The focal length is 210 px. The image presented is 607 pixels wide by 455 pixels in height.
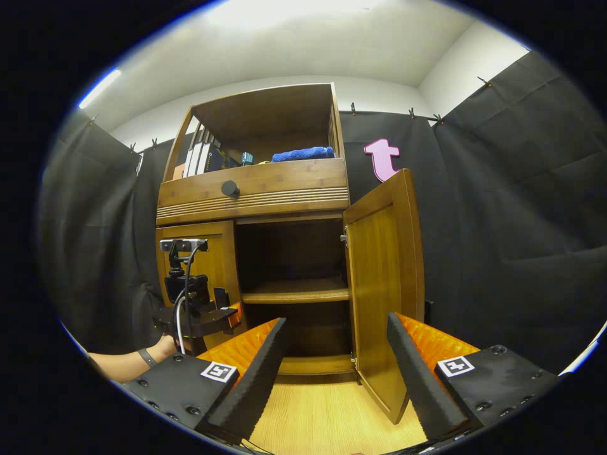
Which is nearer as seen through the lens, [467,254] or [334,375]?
[334,375]

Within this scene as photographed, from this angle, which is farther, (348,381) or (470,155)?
(470,155)

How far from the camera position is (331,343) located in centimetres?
66.8

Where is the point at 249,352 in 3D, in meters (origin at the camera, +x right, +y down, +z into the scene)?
(-0.035, 0.081, 0.094)

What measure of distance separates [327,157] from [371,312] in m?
0.44

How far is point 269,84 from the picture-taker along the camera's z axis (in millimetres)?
1692

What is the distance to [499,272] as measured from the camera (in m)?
0.60

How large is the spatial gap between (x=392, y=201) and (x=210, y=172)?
487mm

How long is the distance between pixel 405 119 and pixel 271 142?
84.8 centimetres

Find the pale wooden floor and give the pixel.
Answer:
(319,417)

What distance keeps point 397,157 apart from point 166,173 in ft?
3.49

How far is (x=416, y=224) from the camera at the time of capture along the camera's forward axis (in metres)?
0.18

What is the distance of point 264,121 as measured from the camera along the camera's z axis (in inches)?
32.08

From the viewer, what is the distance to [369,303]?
336 millimetres

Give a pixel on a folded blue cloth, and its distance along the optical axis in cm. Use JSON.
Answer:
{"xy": [303, 153], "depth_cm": 52.8}

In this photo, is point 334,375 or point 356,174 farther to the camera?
point 356,174

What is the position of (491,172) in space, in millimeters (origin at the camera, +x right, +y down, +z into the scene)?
(925, -331, 648)

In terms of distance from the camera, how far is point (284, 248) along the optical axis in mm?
856

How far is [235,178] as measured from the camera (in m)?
0.50
